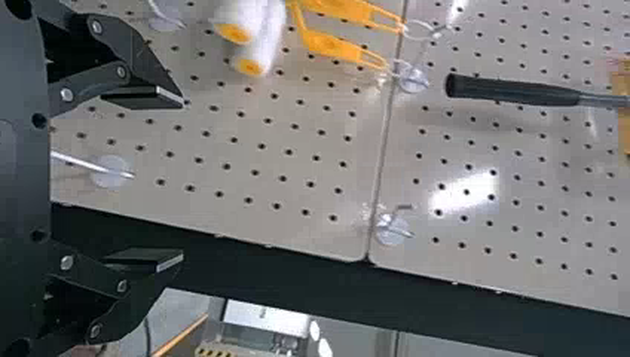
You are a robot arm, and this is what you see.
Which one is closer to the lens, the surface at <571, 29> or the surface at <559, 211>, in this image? The surface at <559, 211>
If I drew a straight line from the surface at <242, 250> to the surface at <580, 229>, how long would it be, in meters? 0.371m
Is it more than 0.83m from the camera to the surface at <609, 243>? No
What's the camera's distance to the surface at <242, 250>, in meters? 0.332m
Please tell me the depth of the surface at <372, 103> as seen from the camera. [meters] 0.364m
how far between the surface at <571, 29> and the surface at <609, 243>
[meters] 0.278m
